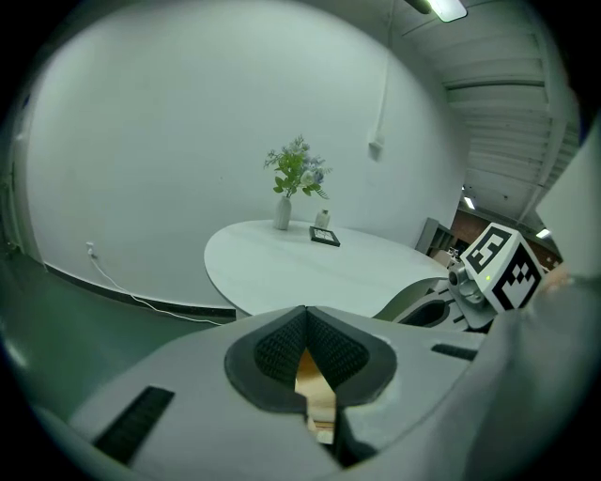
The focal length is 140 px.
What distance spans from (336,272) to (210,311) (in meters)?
0.93

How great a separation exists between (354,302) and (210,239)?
14.94 inches

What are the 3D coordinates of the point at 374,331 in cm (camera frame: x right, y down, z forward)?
(3.7, 4.8, 6.1)

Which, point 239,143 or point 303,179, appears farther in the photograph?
point 239,143

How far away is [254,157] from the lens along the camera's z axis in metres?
0.57

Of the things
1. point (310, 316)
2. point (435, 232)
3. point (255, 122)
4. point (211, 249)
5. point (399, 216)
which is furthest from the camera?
point (435, 232)

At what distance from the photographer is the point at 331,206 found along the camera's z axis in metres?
0.79

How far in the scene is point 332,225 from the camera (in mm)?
842

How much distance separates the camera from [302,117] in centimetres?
55.6

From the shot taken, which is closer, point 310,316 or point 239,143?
point 310,316

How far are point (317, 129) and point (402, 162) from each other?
2.232 ft

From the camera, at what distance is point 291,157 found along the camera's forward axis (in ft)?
1.28

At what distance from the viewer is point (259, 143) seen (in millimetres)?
552

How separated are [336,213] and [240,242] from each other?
0.60m

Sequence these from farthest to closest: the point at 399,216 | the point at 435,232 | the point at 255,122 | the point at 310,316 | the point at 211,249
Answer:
the point at 435,232 → the point at 399,216 → the point at 255,122 → the point at 211,249 → the point at 310,316

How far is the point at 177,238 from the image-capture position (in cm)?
58.4

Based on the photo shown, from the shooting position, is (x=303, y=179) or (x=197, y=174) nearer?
(x=303, y=179)

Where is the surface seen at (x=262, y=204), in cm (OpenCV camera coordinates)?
(-19.5, -17.0, 66.7)

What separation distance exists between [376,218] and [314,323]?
3.298 ft

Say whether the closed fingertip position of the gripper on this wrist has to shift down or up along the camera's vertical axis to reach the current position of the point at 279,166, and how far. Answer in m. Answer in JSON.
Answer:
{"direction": "up", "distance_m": 0.280}

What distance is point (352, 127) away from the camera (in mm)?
639

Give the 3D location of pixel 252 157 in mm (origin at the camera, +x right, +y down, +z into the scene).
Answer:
(-226, -368, 567)

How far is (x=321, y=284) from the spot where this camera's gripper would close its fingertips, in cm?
18.6

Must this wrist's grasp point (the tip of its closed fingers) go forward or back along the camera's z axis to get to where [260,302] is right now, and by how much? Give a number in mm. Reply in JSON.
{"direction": "forward", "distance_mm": 96}

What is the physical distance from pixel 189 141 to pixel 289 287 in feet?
2.37

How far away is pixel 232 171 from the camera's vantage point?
1.851 feet

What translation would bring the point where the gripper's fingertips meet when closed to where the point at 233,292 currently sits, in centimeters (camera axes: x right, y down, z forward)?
(-11.9, 3.3, 9.8)
